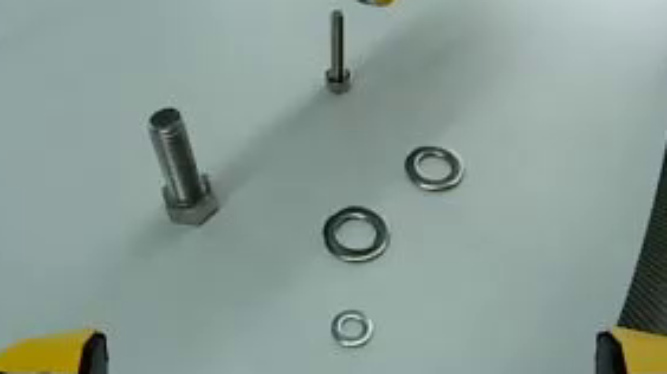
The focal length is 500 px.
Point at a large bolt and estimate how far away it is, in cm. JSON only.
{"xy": [192, 204], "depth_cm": 26.4}
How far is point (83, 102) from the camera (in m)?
0.348
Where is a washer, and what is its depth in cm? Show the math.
Location: (339, 218)
Opposite edges: (325, 234), (389, 234)
Span in pixels = 389 - 325 = 64 px
True span: about 3.4 cm
Depth = focal length * true span / span in pixels = 500 * 3.4 / 64 = 26.6 cm
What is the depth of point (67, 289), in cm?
23.1
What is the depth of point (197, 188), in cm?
26.3
